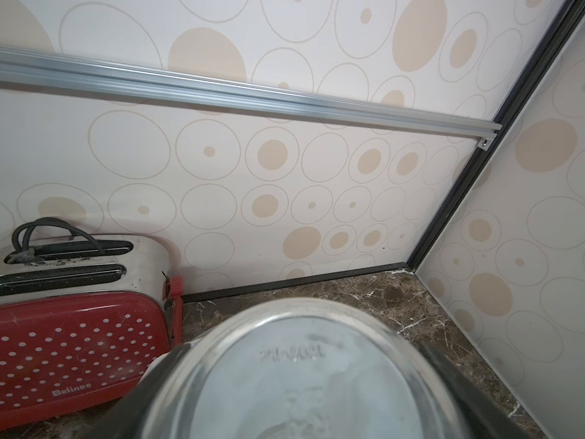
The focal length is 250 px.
What's the depth to pixel (48, 94)?
The camera is 32.3 cm from pixel (48, 94).

Depth reading at pixel (505, 135)?
Roughly 57.3 cm from the viewpoint.

Which is more close to camera, pixel (159, 127) or pixel (460, 390)?
Pixel (460, 390), I think.

Is pixel (216, 108) farther from the camera than pixel (546, 111), or is it the other way around?
Pixel (546, 111) is the farther one.

